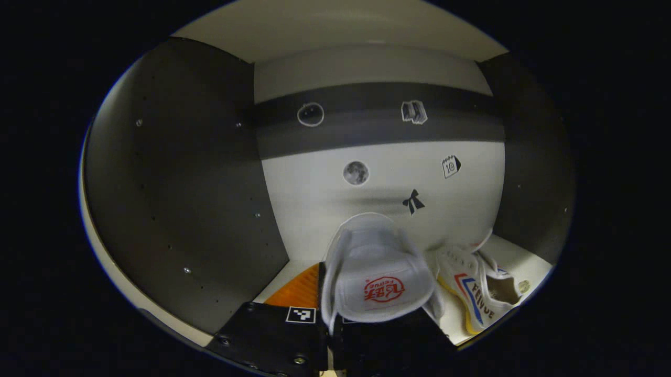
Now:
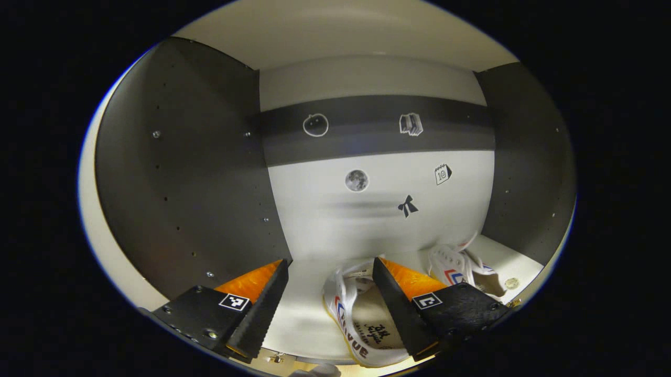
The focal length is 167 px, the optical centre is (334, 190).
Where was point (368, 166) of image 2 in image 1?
[368, 157]
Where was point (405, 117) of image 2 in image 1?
[407, 104]
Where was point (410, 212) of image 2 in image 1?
[416, 209]
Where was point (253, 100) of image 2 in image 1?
[247, 92]
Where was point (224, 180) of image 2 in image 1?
[210, 171]
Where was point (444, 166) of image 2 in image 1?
[452, 158]
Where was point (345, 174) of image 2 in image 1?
[343, 165]
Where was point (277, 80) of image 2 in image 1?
[272, 72]
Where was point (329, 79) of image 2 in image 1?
[325, 68]
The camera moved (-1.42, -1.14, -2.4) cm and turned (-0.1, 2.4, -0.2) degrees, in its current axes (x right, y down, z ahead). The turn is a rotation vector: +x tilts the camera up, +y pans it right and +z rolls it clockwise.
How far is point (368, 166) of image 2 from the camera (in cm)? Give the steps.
Match in image 1: (368, 157)
Lens distortion: small
Without the rotation = (368, 157) rotated by (0.1, -2.4, 0.2) degrees = (361, 157)
Disparity in y = 157 - 166 = -9 px, too small to triangulate
Depth ≈ 27.0 cm
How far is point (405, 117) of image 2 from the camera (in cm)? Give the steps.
Match in image 1: (407, 104)
Lens distortion: too large to triangulate
Depth ≈ 23.8 cm
